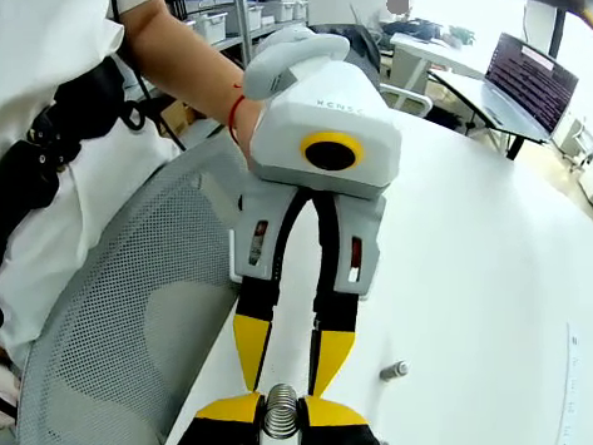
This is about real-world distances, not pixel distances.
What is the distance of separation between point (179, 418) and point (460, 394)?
338mm

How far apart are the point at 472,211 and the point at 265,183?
42.5 cm

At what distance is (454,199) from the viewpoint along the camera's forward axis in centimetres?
42.7

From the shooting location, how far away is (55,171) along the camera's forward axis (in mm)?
126

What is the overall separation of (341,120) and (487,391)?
0.361 metres

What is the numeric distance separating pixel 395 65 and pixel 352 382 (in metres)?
2.438

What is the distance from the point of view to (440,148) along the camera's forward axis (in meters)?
0.529

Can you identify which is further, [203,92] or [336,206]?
[203,92]

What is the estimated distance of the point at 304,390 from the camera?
0.243 meters

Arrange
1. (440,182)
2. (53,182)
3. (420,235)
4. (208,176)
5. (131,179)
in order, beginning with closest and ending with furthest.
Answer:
(53,182), (131,179), (208,176), (420,235), (440,182)

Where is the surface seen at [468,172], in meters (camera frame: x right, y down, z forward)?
(0.369, -0.124, 0.484)

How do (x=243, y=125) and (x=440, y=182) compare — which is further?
(x=440, y=182)

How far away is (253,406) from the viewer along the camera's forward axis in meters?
0.080

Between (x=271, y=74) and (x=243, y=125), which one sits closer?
(x=271, y=74)

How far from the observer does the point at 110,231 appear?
0.223 meters

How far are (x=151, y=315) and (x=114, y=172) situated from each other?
15.9cm

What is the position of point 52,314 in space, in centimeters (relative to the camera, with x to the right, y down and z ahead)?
(-22.2, 7.1, 15.4)

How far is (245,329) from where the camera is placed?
135 millimetres

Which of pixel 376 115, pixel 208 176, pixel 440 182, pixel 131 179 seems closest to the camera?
pixel 376 115

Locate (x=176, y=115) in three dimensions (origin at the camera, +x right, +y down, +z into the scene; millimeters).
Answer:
(-724, -699, 1457)

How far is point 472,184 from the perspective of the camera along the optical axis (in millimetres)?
460

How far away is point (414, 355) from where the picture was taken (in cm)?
26.5

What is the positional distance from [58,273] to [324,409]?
21.4cm
